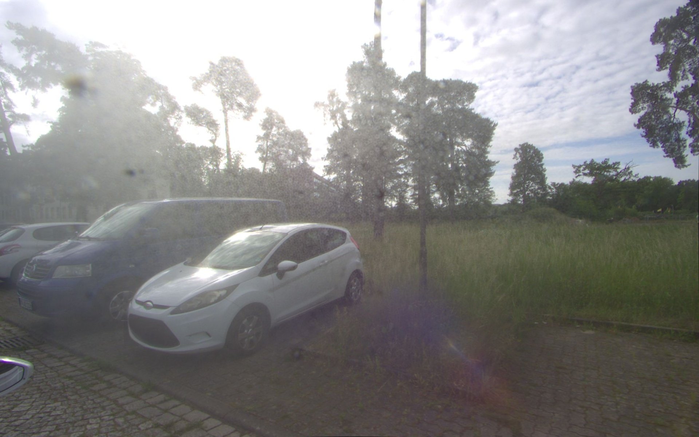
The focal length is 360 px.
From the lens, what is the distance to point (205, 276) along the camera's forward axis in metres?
4.28

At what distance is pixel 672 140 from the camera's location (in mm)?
35412

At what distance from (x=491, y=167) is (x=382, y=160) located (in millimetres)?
32514

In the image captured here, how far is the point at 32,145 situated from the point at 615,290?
34.4 metres

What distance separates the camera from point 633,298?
18.0ft

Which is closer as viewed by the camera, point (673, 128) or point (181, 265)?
point (181, 265)

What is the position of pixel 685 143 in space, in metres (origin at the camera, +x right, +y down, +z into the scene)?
(32.76, -7.67, 34.86)

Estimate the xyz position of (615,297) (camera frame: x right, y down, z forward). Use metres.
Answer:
(4.15, 1.09, 5.58)

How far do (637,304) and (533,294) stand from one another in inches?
55.0

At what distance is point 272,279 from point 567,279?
197 inches

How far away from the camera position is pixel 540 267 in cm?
638

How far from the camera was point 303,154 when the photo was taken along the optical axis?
62397 millimetres

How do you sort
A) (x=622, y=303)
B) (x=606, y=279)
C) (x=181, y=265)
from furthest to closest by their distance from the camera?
(x=606, y=279) > (x=622, y=303) > (x=181, y=265)

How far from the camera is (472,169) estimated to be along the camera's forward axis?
148 ft

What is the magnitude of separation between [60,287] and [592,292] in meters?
7.91

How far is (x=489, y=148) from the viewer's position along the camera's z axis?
45745mm

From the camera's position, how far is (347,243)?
6305 mm

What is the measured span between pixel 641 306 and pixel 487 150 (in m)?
43.8

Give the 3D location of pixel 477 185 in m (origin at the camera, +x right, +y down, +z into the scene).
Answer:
(16.36, -4.83, 45.92)

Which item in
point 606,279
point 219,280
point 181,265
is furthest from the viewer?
point 606,279

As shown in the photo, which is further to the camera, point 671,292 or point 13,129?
point 13,129

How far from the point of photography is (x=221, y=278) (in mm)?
4193

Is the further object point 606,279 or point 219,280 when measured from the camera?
point 606,279
